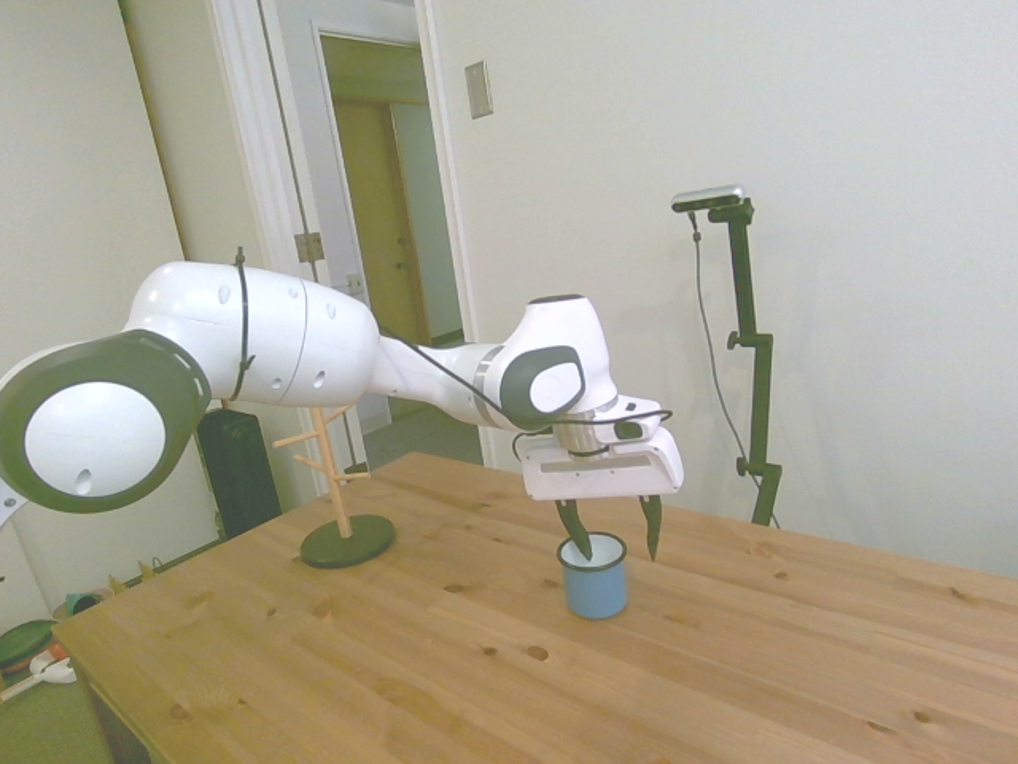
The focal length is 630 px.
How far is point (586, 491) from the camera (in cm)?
77.3
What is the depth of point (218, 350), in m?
0.46
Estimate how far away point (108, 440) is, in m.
0.36
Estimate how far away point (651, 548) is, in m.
0.77
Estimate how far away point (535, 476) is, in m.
0.80
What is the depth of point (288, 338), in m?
0.48
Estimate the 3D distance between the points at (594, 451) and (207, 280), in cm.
45.3
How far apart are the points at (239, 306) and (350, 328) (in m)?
0.09
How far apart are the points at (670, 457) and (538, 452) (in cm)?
16.2
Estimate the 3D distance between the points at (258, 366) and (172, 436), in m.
0.09
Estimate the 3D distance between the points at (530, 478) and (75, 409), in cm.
53.0
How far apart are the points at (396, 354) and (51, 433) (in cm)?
34.9
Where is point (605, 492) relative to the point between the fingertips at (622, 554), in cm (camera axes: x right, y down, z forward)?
-2.9, -8.7, -4.4
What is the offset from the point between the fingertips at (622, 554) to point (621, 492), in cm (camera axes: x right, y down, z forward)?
-1.1, -8.9, -5.3
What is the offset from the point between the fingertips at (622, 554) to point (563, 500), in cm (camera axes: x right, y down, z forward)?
-7.6, -7.1, -0.8
